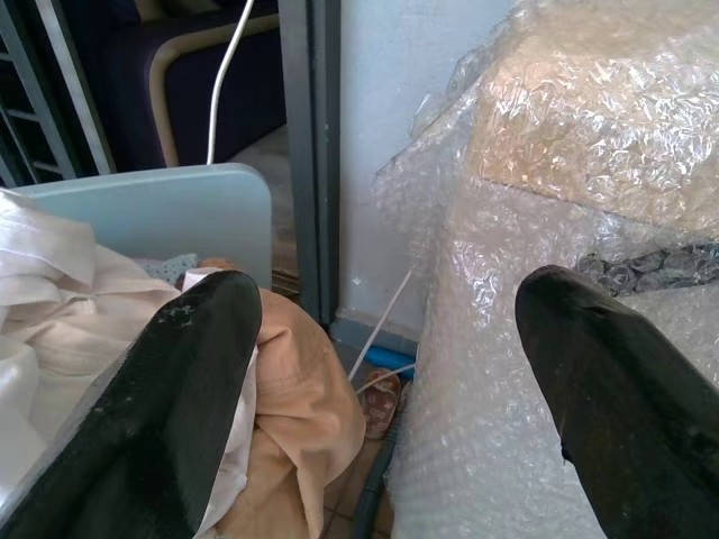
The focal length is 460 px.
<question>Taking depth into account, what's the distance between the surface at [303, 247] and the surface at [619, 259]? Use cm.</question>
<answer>78.2 cm.</answer>
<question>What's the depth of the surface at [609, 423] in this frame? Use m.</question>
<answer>0.069 m.</answer>
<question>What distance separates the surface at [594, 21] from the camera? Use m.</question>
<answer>0.161 m.</answer>
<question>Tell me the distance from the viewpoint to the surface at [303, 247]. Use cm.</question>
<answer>91.6 cm.</answer>
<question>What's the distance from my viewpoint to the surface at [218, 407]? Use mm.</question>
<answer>79 mm.</answer>
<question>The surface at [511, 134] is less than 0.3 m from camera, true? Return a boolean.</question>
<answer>True</answer>
